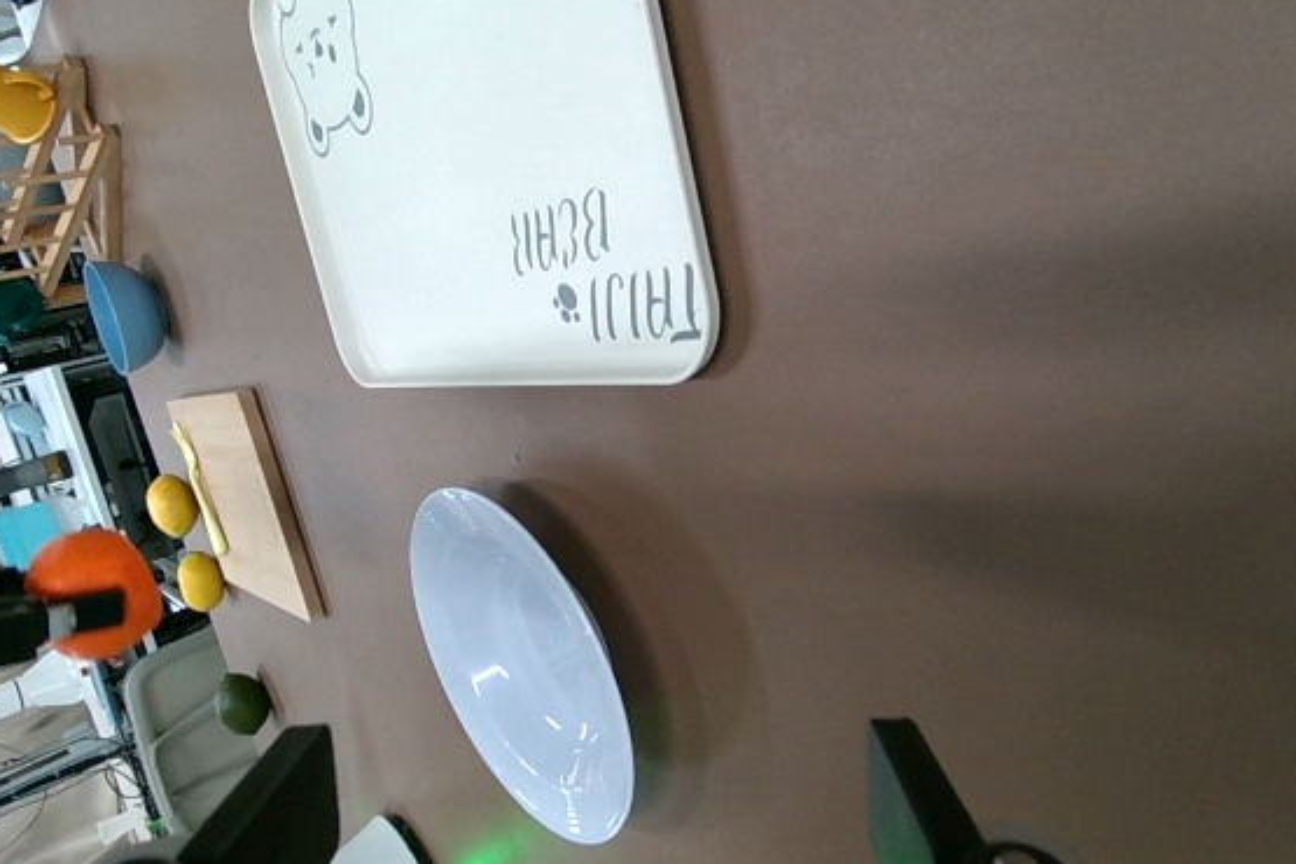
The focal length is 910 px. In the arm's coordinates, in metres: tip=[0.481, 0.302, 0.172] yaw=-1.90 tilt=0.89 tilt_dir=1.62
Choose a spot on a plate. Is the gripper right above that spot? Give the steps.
Plate: at (514, 645)
Spot straight below the gripper: (1058, 450)
Error right in the picture ≈ -0.307 m
Error up in the picture ≈ -0.244 m
Picture right, in the arm's axes = (cos(yaw), sin(yaw)) = (cos(-1.90), sin(-1.90)) = (-0.323, -0.946)
Picture up, in the arm's axes = (-sin(yaw), cos(yaw)) = (0.946, -0.323)
Move = error right × picture right + error up × picture up = -0.307 × (-0.323, -0.946) + (-0.244) × (0.946, -0.323) = (-0.132, 0.369) m
New position = tip + move = (0.481, 0.302) + (-0.132, 0.369) = (0.349, 0.671) m
Distance to move = √((-0.132)² + 0.369²) = 0.392 m
Lined up (within 0.02 m)? 0.392 ≥ 0.02, so no
